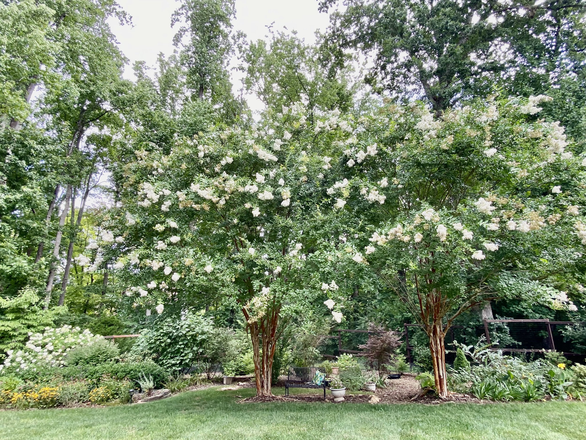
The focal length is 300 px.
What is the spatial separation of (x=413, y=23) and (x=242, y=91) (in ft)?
27.4

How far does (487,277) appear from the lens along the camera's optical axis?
4.61 m

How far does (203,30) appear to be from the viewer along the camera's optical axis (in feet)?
45.1

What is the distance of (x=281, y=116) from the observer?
6.32m

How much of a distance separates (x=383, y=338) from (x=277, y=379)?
2.82 metres

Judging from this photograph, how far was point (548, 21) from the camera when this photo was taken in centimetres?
1010

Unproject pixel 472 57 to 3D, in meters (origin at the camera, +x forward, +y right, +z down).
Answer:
(10.63, 6.34, -5.75)

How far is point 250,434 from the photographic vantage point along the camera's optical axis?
11.7ft

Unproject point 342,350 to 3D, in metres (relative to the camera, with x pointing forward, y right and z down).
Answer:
(9.35, 1.53, 4.06)

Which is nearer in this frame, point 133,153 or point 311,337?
point 311,337

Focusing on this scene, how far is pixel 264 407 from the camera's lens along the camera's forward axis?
195 inches

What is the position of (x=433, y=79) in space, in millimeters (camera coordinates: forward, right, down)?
(10836, 5058, -5062)

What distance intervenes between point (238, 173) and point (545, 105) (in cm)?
905

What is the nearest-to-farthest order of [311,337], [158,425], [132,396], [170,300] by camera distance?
1. [158,425]
2. [170,300]
3. [132,396]
4. [311,337]

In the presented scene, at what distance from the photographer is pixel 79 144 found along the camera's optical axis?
13.3 meters

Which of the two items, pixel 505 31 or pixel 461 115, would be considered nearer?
pixel 461 115

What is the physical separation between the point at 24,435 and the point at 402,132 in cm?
707

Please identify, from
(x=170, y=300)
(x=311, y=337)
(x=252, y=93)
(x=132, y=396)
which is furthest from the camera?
(x=252, y=93)

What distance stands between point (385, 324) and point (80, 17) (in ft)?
52.0

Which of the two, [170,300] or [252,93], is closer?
[170,300]

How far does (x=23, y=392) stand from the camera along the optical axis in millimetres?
5887

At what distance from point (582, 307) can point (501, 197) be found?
4.83 metres

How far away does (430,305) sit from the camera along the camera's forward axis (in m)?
5.49
